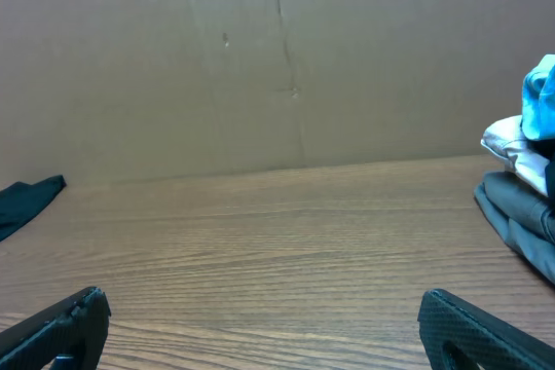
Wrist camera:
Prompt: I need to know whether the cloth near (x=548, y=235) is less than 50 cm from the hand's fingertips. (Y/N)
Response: Y

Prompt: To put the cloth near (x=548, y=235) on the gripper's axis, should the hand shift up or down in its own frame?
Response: down

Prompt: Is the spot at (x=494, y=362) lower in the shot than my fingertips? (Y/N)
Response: Y

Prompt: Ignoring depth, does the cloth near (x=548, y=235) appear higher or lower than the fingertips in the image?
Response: higher

